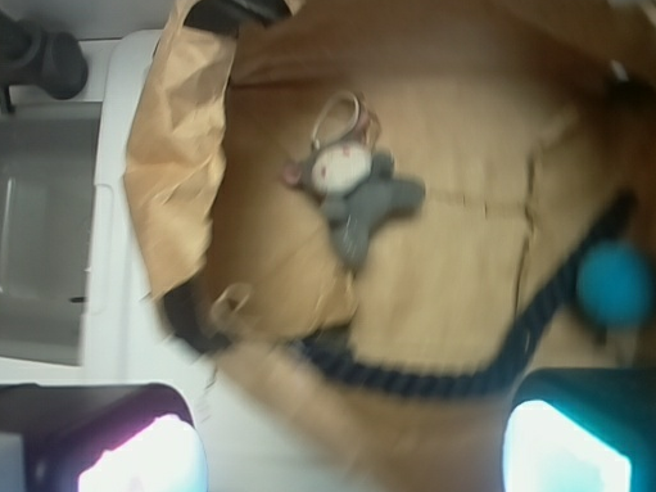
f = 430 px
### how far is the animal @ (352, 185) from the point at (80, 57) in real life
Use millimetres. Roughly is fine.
223 mm

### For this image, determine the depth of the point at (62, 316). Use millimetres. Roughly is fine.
338 mm

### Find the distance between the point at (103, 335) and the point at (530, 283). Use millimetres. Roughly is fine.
263 mm

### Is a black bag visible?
No

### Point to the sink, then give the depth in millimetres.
(18, 242), 343 mm

